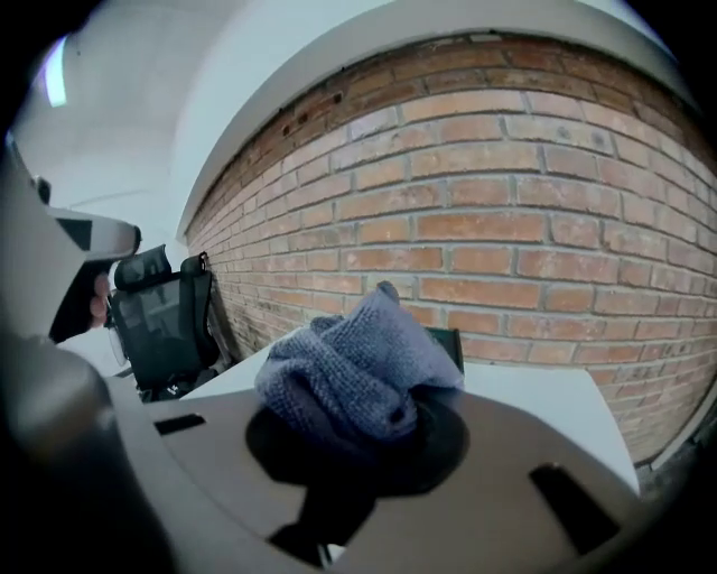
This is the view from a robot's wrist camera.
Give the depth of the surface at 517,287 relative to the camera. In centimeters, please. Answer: 24.1 cm
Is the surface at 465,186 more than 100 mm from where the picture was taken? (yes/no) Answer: yes
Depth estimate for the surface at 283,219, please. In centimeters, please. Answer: 48.4 cm
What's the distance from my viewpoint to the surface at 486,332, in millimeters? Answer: 287 mm
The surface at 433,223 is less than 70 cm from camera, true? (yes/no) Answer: yes
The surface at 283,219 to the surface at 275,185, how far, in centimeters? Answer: 12.5 cm
